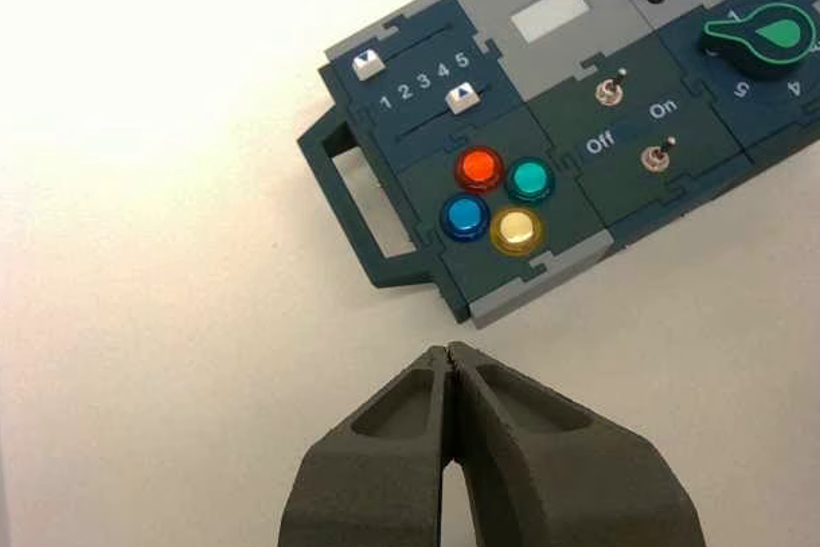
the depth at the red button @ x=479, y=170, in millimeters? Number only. 368
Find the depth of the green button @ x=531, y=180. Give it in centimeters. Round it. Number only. 36
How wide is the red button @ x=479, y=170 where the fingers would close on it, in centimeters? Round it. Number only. 3
